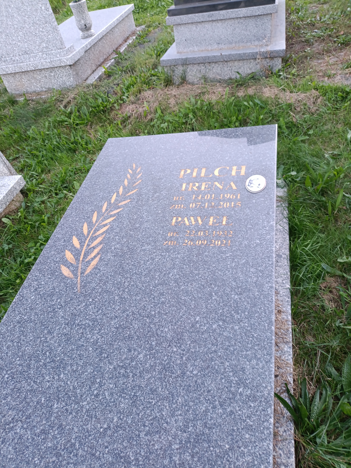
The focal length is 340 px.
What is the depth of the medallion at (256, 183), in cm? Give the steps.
Opposite edges: (245, 183), (266, 183)
Real span ≈ 9.2 cm
Apparent span = 266 - 245 = 21 px
Depth = focal length · real span / apparent span = 340 · 9.2 / 21 = 149.0 cm
